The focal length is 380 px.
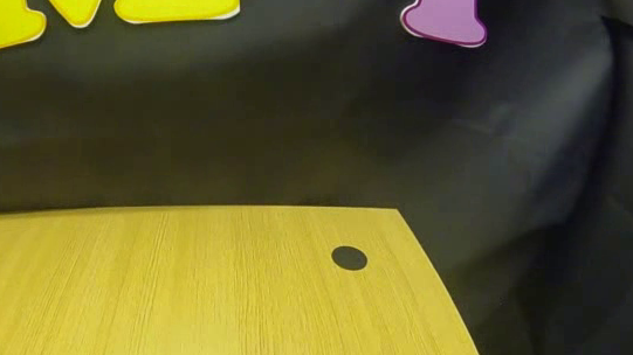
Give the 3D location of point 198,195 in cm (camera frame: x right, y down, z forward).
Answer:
(-18.8, 3.1, 58.1)

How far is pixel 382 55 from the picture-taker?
0.52 m

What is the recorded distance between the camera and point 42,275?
1.287ft

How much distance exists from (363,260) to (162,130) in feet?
1.18

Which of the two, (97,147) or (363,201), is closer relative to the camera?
(97,147)

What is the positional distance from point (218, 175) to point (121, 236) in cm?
18.5

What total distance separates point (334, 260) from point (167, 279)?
23.8 cm

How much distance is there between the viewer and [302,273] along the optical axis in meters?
0.50

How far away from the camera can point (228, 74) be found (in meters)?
0.48

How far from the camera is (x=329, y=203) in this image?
65.8 centimetres

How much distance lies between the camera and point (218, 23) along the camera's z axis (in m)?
0.44

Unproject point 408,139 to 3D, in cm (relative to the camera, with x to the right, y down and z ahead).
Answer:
(15.4, -7.6, 60.5)

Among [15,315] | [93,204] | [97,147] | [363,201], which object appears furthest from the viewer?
[363,201]

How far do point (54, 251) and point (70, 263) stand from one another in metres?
0.05

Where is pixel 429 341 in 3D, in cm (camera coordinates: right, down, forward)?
(15.8, 21.6, 42.0)

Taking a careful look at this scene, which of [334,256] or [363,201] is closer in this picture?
[334,256]

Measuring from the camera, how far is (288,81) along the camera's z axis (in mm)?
507

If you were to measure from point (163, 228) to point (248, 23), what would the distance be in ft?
1.21

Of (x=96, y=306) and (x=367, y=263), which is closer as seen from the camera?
(x=96, y=306)

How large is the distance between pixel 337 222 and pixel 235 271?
217 millimetres

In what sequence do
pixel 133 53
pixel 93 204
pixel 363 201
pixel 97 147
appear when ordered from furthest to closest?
pixel 363 201
pixel 93 204
pixel 97 147
pixel 133 53

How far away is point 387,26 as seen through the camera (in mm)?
497

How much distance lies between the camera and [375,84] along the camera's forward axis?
540 mm
